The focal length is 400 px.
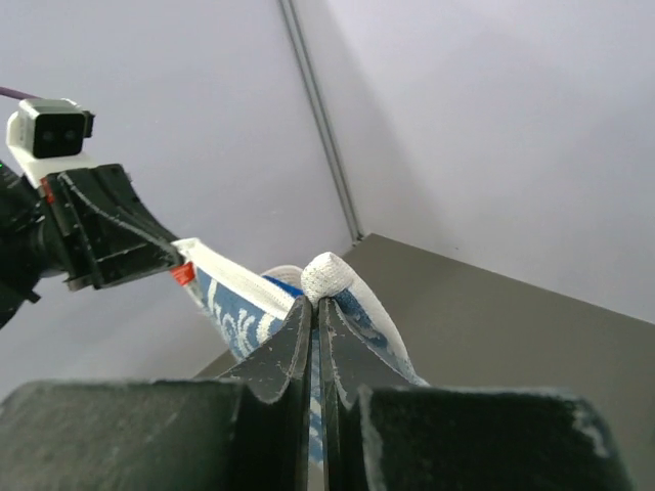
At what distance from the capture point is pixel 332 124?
1036 millimetres

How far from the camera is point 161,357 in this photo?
934 millimetres

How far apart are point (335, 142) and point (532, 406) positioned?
107.4 cm

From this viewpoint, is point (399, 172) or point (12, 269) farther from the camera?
point (399, 172)

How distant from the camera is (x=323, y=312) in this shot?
12.2 centimetres

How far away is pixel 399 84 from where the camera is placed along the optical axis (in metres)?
0.810

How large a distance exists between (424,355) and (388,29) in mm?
630

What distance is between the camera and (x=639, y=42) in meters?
0.504

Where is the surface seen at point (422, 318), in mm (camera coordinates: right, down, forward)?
(203, 149, 859)

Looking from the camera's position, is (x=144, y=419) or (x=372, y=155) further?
(x=372, y=155)

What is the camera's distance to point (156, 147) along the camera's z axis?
809 mm

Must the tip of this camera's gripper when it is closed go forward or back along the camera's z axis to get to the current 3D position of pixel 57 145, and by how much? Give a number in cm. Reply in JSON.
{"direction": "forward", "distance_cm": 18.1}

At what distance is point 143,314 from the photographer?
0.883 metres

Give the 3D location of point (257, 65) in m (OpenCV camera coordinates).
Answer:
(-0.156, -0.409, 0.892)

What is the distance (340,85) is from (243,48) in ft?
0.758

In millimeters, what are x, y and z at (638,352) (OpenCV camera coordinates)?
(518, 172, 660)

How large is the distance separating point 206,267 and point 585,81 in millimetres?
597

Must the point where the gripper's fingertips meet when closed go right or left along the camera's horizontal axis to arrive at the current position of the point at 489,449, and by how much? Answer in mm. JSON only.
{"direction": "right", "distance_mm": 16}

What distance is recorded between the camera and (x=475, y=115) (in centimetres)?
72.7

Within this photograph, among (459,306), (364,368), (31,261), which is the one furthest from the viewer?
(459,306)

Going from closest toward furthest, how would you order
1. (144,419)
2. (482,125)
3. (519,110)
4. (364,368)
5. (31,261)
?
(144,419), (364,368), (31,261), (519,110), (482,125)

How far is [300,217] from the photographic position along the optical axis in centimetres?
108.8

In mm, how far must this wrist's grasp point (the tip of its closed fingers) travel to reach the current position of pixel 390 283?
845

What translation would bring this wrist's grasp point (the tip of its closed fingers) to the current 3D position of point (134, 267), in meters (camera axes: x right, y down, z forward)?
(-0.154, -0.005, 0.177)

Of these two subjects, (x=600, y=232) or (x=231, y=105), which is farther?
(x=231, y=105)

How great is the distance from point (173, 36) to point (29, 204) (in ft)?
1.820

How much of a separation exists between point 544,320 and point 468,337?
14.6cm
